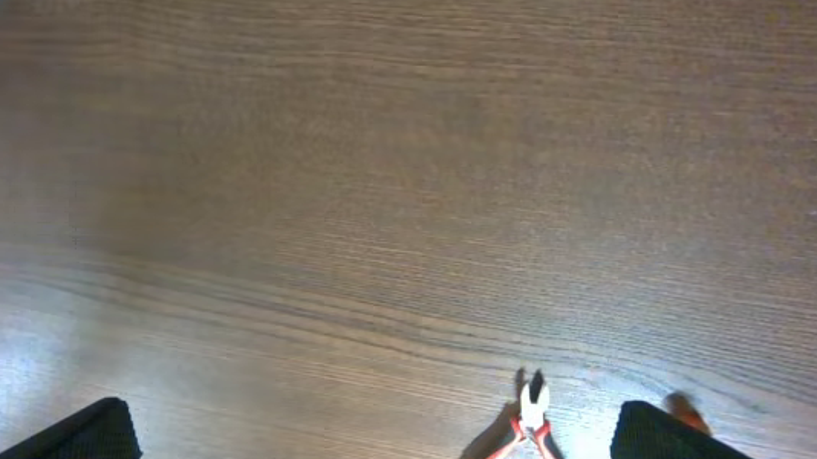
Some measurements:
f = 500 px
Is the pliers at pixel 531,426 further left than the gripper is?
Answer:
No.
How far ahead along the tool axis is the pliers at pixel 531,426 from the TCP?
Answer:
The pliers at pixel 531,426 is 16.6 cm ahead.
